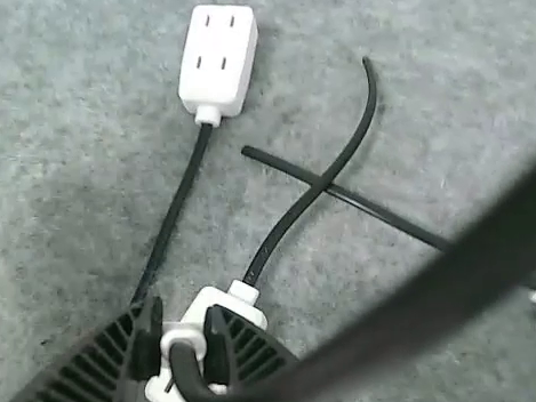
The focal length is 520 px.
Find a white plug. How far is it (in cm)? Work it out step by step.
Pixel: (220, 51)
Endpoints: (206, 122), (227, 6)
Size in pixels = sqrt((227 - 206)^2 + (122 - 6)^2) = 118 px
Real size: about 5.1 cm
Distance from the camera = focal length * real size / size in pixels = 520 * 5.1 / 118 = 22.5 cm
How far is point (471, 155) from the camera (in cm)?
22.1
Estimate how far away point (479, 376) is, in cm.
19.6
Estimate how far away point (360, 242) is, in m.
0.22
